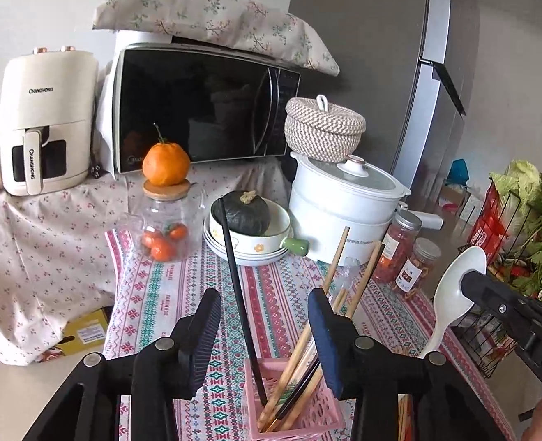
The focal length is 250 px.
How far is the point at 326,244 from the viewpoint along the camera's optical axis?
0.472 meters

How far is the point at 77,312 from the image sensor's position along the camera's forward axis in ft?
1.387

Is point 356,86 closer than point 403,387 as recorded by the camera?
No

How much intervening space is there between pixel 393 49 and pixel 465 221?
93.60 inches

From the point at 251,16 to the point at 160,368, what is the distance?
0.586 m

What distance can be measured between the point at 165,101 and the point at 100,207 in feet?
0.870

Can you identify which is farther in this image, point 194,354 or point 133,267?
point 133,267

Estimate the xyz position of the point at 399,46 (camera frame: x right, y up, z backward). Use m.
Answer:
(0.367, 0.499, -0.523)

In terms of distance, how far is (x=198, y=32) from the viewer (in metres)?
0.359

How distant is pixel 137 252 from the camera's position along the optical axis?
1.383ft

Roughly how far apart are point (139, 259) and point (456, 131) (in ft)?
4.244

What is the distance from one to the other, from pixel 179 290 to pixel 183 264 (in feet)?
0.210

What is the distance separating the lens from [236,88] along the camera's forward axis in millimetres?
512

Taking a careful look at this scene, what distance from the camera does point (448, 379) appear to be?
53mm

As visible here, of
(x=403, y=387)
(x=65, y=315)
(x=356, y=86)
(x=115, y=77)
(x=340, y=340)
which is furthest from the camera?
(x=356, y=86)

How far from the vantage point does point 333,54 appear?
68.6cm

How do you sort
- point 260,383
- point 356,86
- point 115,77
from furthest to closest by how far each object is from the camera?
1. point 356,86
2. point 115,77
3. point 260,383

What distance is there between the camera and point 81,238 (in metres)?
0.445

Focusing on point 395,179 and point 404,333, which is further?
point 395,179

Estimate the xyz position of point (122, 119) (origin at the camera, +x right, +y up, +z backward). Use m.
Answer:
(-0.268, 0.186, -0.375)

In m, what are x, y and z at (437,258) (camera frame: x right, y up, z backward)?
(0.307, -0.066, -0.387)

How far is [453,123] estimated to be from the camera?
30.68 inches

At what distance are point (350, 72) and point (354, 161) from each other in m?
0.403
